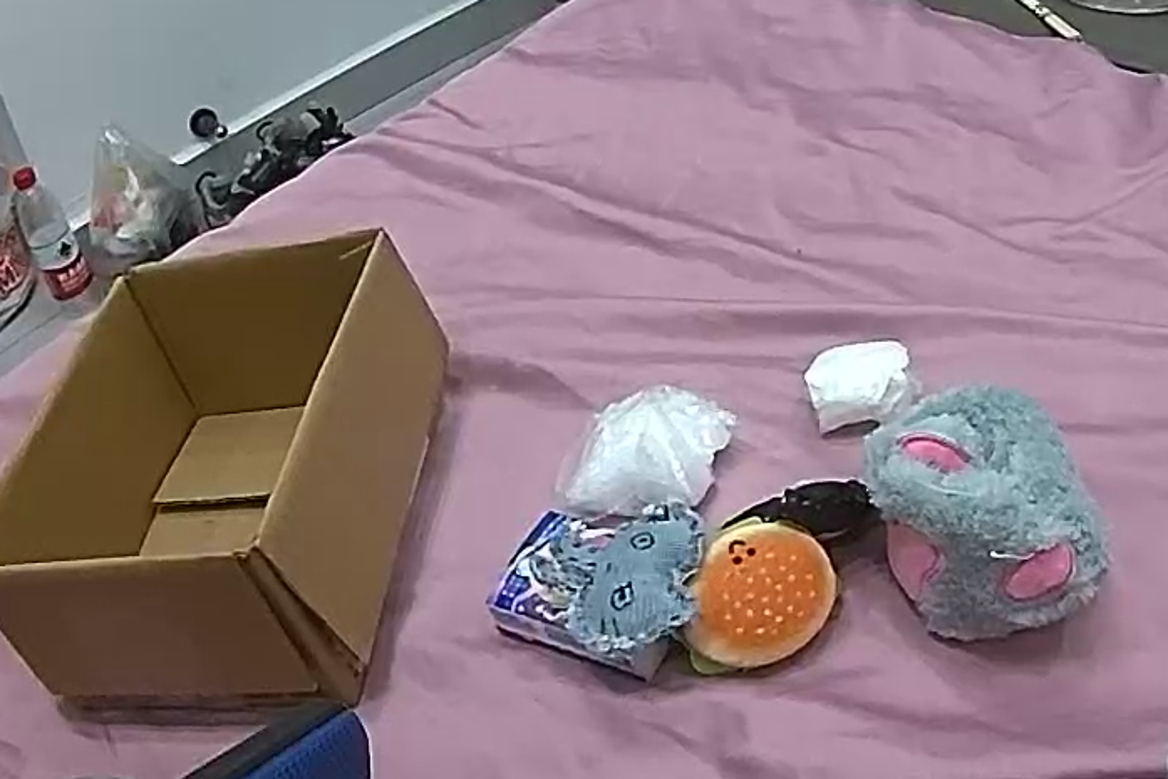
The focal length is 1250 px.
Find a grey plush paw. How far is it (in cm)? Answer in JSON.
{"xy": [991, 513], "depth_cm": 40.2}
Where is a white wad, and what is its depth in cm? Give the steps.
Position in the image: (857, 379)
Edges: (809, 401), (911, 369)
Apparent size = √((911 - 809)² + (401 - 369)²) = 107 px
Actual size ≈ 4.4 cm
Depth = focal length · actual size / apparent size = 1250 · 4.4 / 107 = 51.4 cm
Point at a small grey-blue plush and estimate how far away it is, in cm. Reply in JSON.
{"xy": [634, 583], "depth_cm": 41.7}
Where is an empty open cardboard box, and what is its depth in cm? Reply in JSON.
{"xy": [211, 479], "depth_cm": 55.3}
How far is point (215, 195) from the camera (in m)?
1.42
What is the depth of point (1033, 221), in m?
0.62
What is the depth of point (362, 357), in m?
0.48
